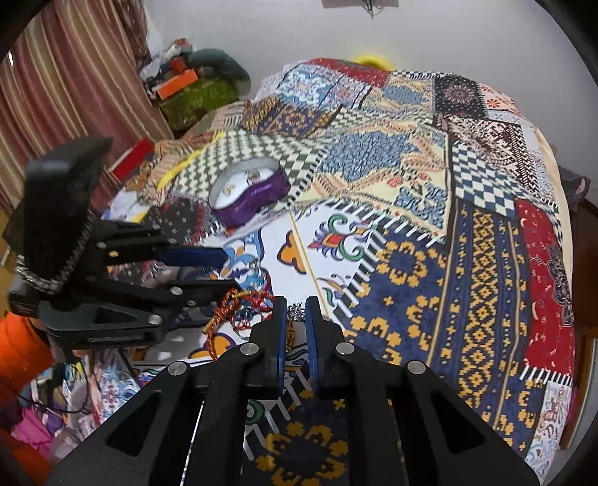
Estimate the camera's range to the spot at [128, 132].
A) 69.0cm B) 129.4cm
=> B) 129.4cm
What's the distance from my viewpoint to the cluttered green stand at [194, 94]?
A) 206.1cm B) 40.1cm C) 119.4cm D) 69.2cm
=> C) 119.4cm
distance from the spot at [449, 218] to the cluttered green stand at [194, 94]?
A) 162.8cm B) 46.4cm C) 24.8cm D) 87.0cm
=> A) 162.8cm
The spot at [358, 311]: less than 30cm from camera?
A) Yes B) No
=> A) Yes
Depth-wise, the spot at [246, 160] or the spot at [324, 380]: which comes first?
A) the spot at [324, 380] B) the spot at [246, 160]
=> A) the spot at [324, 380]
